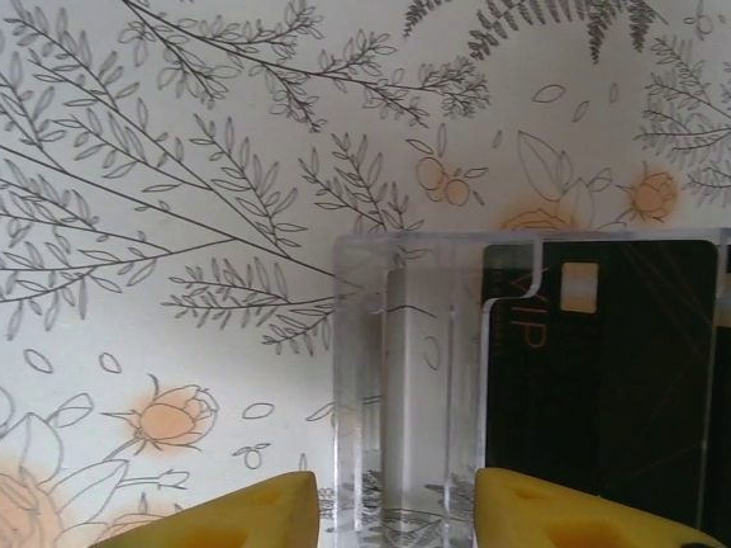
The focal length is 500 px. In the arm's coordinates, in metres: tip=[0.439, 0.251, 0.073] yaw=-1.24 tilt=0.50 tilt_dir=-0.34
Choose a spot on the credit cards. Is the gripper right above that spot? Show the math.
Credit cards: pixel (616, 368)
Where the gripper would land: (335, 416)
Offset right in the picture ≈ 0.047 m
Offset up in the picture ≈ 0.021 m
Picture right, in the arm's axes = (cos(yaw), sin(yaw)) = (cos(-1.24), sin(-1.24)) = (0.325, -0.946)
Picture up, in the arm's axes = (-sin(yaw), cos(yaw)) = (0.946, 0.325)
Move = offset right × picture right + offset up × picture up = 0.047 × (0.325, -0.946) + 0.021 × (0.946, 0.325) = (0.035, -0.038) m
Goal = tip + move = (0.439, 0.251) + (0.035, -0.038) = (0.474, 0.213) m
Length of the move = √(0.035² + (-0.038)²) = 0.052 m
Lined up (within 0.02 m)? 0.052 ≥ 0.02, so no
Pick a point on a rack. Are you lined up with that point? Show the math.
Rack: pixel (407, 406)
Where the gripper would land: (335, 416)
Offset right in the picture ≈ 0.022 m
Offset up in the picture ≈ 0.001 m
Picture right, in the arm's axes = (cos(yaw), sin(yaw)) = (cos(-1.24), sin(-1.24)) = (0.325, -0.946)
Picture up, in the arm's axes = (-sin(yaw), cos(yaw)) = (0.946, 0.325)
Move = offset right × picture right + offset up × picture up = 0.022 × (0.325, -0.946) + 0.001 × (0.946, 0.325) = (0.008, -0.020) m
Goal = tip + move = (0.439, 0.251) + (0.008, -0.020) = (0.447, 0.231) m
Length of the move = √(0.008² + (-0.020)²) = 0.022 m
Lined up (within 0.02 m)? 0.022 ≥ 0.02, so no
